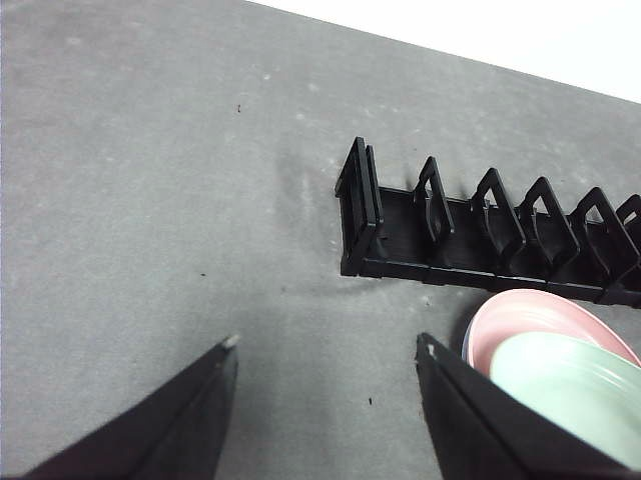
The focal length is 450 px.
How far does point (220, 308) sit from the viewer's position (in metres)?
0.387

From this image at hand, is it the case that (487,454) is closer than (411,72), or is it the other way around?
(487,454)

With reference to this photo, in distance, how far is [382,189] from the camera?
0.513 meters

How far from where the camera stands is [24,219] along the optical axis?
15.43 inches

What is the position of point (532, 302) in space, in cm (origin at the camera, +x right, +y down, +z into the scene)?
(20.5, 6.2, 45.9)

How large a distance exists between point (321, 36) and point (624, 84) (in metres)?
0.568

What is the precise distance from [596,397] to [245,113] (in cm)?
48.1

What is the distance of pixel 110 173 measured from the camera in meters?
0.445

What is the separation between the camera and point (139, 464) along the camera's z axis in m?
0.072

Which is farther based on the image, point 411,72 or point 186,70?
point 411,72

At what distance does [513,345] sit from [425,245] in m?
0.129

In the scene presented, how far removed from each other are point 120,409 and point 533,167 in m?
0.586

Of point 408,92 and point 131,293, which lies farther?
point 408,92

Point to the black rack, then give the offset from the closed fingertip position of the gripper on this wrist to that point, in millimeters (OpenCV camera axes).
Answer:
[451, 234], offset (114, -35, 303)

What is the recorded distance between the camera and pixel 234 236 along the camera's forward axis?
437 mm

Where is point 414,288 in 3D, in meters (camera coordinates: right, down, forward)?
(0.086, 0.048, 0.456)

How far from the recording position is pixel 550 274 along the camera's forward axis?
48.0 centimetres

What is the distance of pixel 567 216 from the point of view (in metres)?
0.565
